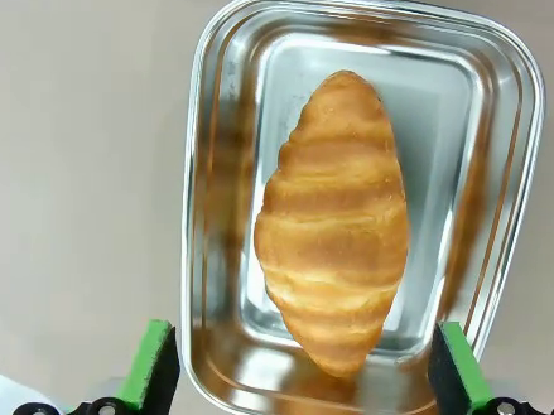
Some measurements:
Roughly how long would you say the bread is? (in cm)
12.1 cm

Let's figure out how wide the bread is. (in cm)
6.4 cm

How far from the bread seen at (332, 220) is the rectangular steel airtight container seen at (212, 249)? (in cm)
5.7 cm

